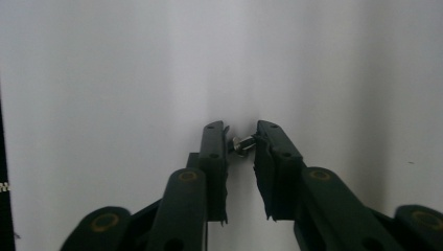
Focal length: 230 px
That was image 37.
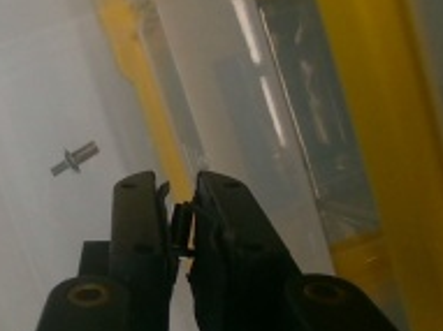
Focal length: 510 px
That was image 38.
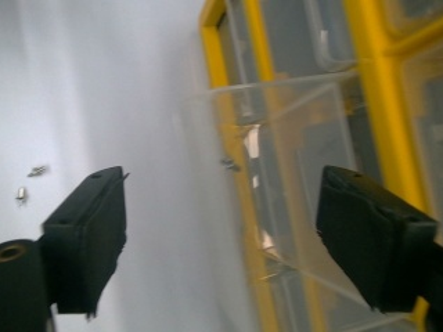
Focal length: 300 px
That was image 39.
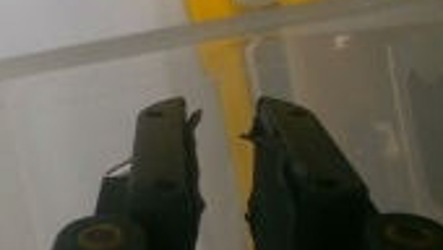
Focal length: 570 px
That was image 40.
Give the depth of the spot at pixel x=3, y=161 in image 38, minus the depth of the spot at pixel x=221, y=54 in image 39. -5.7 cm.
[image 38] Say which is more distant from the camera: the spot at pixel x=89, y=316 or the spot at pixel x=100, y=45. The spot at pixel x=100, y=45.
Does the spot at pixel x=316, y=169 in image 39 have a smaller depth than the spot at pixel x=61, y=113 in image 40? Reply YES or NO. YES.
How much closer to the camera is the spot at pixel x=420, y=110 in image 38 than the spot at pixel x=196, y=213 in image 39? 23.9 cm.
